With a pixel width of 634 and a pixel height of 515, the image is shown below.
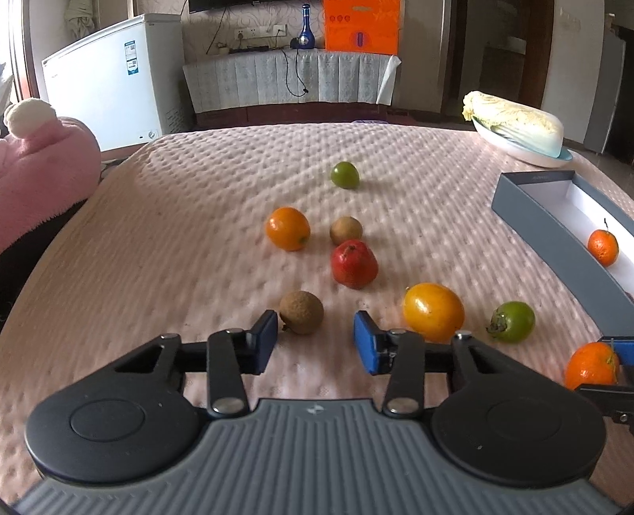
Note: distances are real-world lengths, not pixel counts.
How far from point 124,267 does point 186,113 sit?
185.0 cm

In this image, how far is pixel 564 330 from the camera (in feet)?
0.512

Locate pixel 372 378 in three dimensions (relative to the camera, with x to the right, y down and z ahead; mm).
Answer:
(30, 70, 148)

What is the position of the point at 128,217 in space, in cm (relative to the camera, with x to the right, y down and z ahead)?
(-19.4, -3.2, 26.1)

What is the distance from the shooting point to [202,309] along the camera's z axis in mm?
182

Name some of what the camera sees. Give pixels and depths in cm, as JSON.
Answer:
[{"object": "plate", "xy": [527, 157], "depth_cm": 35.6}, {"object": "brown longan", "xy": [300, 311], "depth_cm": 16.1}, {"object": "green round fruit", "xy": [344, 175], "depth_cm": 28.6}, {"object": "orange fruit", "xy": [287, 229], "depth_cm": 21.4}, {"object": "red fruit", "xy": [354, 263], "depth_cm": 18.5}, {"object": "yellow-orange oval fruit", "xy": [434, 311], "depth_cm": 15.2}]

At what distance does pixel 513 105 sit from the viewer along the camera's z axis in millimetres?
380

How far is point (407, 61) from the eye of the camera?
1.684 m

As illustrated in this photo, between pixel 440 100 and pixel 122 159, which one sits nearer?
pixel 122 159

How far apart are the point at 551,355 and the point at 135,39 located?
180.2 centimetres

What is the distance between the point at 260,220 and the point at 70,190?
211mm

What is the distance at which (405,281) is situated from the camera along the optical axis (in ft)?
0.662

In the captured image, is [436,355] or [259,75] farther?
[259,75]

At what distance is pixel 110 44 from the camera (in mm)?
982

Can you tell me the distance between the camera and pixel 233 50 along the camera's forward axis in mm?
1620

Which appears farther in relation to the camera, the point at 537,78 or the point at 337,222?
the point at 537,78

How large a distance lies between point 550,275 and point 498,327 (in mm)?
107

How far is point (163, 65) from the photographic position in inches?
49.99
